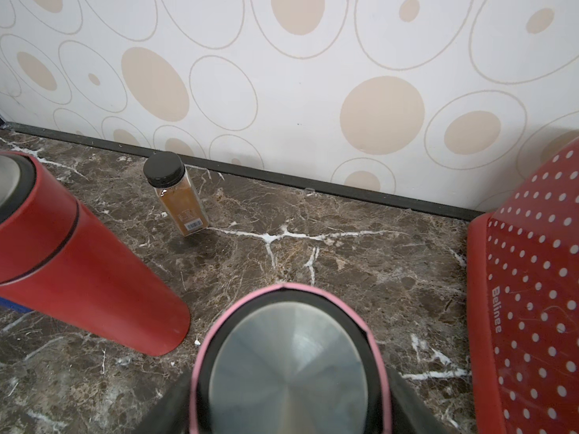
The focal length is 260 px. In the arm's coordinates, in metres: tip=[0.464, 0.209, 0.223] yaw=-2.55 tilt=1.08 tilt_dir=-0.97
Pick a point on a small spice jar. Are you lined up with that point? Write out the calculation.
Small spice jar: pixel (165, 173)
Spot straight below the gripper: (290, 385)
Error right in the picture ≈ -0.141 m
Error up in the picture ≈ 0.208 m
Picture right, in the arm's axes = (cos(yaw), sin(yaw)) = (cos(-2.55), sin(-2.55)) = (-0.830, -0.558)
Picture up, in the arm's axes = (-sin(yaw), cos(yaw)) = (0.558, -0.830)
Move = error right · picture right + error up · picture up = -0.141 · (-0.830, -0.558) + 0.208 · (0.558, -0.830) = (0.233, -0.094) m
Goal = tip + move = (0.464, 0.209) + (0.233, -0.094) = (0.697, 0.115) m
Distance to move = √(0.233² + (-0.094)²) = 0.251 m
Lined up (within 0.02 m)? 0.251 ≥ 0.02, so no
